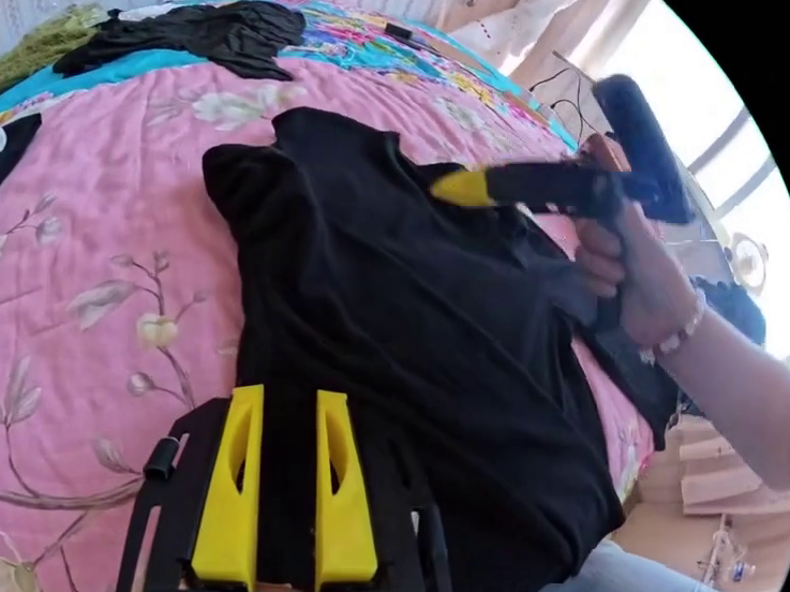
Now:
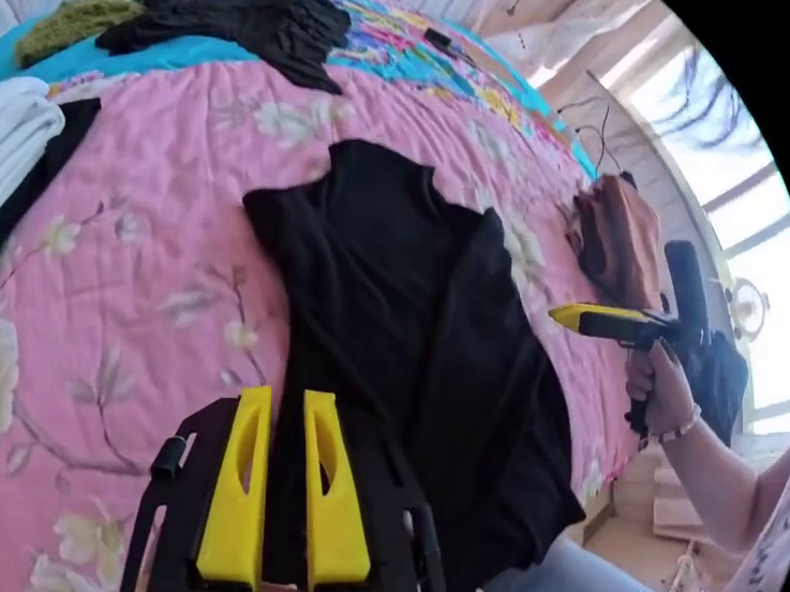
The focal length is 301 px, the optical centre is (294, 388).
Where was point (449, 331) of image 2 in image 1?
[437, 304]
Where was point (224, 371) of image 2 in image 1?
[134, 373]
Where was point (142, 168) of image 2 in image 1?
[71, 171]
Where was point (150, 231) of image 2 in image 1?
[70, 229]
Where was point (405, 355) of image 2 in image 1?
[380, 336]
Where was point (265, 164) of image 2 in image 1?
[200, 147]
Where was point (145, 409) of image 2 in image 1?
[47, 426]
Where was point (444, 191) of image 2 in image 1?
[413, 156]
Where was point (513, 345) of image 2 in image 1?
[522, 317]
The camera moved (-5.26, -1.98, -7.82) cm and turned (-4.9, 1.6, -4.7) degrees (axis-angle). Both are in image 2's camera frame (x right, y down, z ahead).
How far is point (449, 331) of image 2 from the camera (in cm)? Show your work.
Match in image 1: (437, 304)
Lens distortion: too large to triangulate
Depth ≈ 32.1 cm
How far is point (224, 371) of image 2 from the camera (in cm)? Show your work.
Match in image 1: (134, 373)
Lens distortion: too large to triangulate
Depth ≈ 26.8 cm
